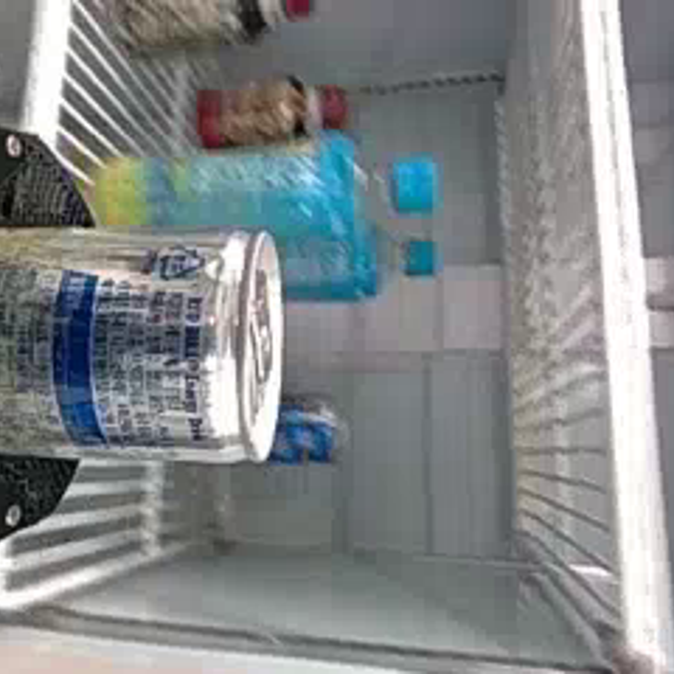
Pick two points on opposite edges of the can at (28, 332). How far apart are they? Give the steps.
Actual size ≈ 4.8 cm
Endpoints: (25, 454), (31, 232)
Size in the image = sqrt((31 - 25)^2 + (454 - 232)^2) = 222 px
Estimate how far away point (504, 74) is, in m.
0.599
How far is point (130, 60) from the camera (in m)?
0.427
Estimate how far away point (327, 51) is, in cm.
58.3
